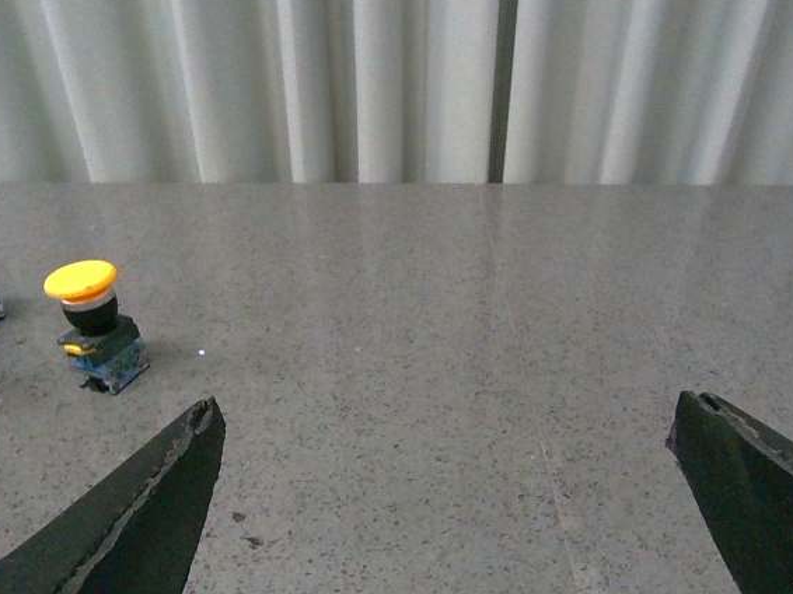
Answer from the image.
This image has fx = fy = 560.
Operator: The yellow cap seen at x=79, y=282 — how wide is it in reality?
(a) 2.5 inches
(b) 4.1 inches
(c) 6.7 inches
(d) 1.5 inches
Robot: (d) 1.5 inches
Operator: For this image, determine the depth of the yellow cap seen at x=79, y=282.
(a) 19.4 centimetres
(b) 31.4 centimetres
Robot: (b) 31.4 centimetres
